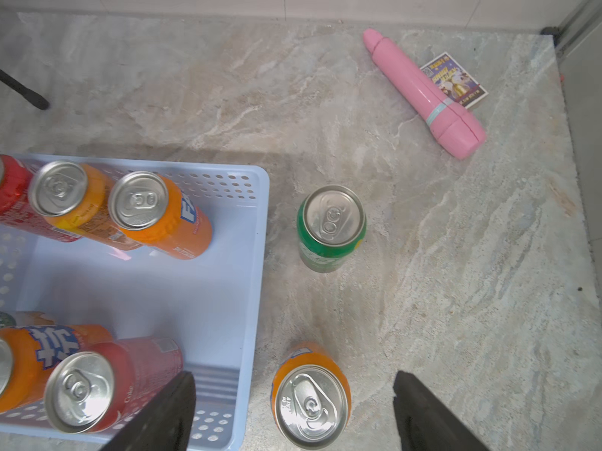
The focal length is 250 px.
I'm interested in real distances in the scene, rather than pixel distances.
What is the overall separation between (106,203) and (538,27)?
2.222ft

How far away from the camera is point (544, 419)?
0.277m

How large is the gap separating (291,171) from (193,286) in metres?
0.197

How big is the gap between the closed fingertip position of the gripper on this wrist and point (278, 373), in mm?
125

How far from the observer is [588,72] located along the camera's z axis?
37.0 cm

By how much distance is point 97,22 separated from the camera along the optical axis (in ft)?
1.501

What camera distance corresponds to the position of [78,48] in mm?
444

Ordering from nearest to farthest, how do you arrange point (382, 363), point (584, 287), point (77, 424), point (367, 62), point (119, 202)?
point (77, 424) → point (119, 202) → point (382, 363) → point (584, 287) → point (367, 62)

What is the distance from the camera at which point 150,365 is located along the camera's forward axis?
0.229 metres

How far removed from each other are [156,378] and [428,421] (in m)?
0.256

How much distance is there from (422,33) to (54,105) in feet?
2.000

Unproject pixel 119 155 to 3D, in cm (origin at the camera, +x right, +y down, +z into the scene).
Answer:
(-27.5, -9.8, 38.0)

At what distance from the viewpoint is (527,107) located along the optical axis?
0.395 m

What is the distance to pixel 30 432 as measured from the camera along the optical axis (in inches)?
8.14

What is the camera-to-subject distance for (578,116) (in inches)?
14.46

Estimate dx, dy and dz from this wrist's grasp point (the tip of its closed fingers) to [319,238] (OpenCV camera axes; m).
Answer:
(0.018, -0.044, 0.130)

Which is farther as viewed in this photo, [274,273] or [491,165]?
[491,165]

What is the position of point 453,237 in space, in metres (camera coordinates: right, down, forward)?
(0.199, 0.016, 0.338)

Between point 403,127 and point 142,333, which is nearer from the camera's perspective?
point 142,333

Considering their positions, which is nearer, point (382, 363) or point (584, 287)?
point (382, 363)

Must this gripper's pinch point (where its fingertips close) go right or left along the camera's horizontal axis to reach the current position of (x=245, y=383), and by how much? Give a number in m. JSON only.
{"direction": "left", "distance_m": 0.047}

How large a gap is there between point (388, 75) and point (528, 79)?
21.5cm

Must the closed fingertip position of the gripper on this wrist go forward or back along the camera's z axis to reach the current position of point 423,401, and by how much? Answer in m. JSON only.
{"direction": "back", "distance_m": 0.017}

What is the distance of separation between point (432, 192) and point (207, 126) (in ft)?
1.121

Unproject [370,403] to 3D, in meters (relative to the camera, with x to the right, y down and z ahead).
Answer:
(0.079, 0.190, 0.282)

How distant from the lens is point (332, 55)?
0.426 metres

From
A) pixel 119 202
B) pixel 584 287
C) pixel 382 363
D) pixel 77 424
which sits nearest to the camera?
pixel 77 424
